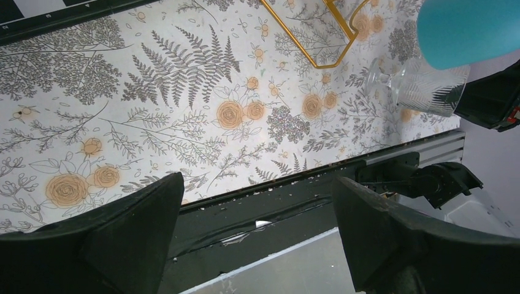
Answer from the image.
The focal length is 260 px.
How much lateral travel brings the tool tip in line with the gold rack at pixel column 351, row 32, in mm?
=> 137 to the right
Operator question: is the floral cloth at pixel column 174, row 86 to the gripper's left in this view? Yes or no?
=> Yes
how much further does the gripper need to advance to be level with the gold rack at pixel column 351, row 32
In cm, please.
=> 30.8
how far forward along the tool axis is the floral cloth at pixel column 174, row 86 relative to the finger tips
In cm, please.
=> 19.3
